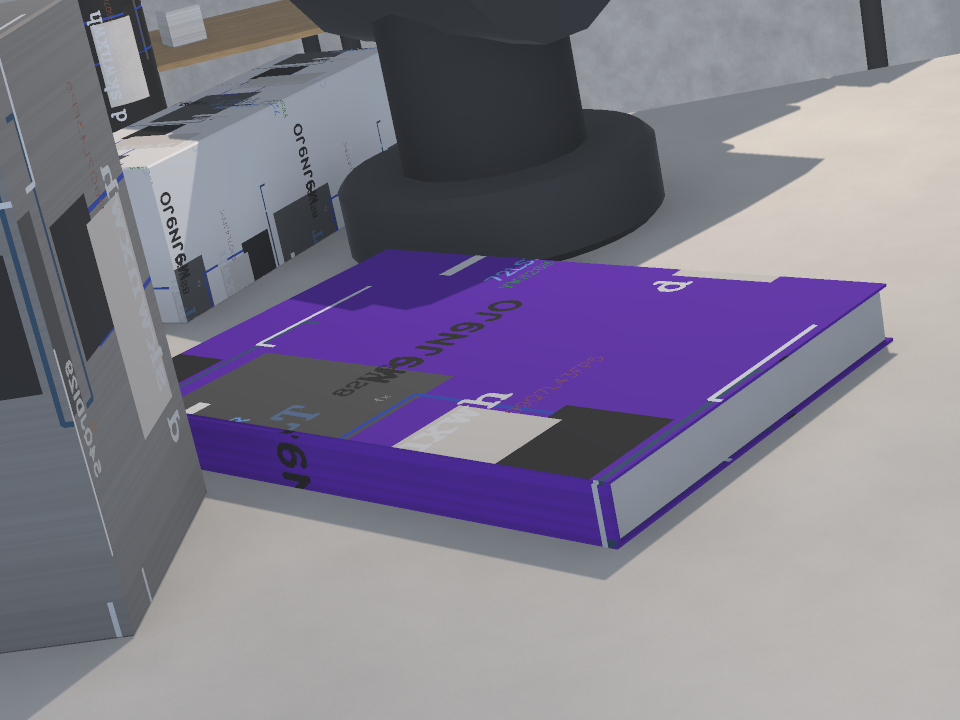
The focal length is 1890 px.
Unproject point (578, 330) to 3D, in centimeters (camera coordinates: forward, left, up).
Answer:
(64.0, -3.3, 1.0)

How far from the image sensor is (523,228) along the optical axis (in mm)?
773

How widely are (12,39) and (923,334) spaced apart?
311 millimetres

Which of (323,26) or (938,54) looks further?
(938,54)

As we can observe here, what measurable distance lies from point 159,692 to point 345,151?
1.442 ft

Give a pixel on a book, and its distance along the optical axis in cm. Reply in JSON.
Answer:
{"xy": [521, 385], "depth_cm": 60.1}

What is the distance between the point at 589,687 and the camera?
1.507 feet

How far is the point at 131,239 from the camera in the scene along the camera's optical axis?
0.58 m

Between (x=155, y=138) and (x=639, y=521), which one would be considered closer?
(x=639, y=521)

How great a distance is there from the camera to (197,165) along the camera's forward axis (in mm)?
803

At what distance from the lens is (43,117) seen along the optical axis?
0.52 metres

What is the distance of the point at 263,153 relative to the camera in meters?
0.84

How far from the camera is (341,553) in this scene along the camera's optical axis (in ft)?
1.83

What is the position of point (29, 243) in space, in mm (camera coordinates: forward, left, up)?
(497, 119, 31)

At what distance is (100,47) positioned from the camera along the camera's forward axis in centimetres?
94.3

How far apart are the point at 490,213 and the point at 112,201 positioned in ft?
0.76

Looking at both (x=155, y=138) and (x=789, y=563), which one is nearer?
(x=789, y=563)

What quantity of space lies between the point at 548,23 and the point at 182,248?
0.590 ft
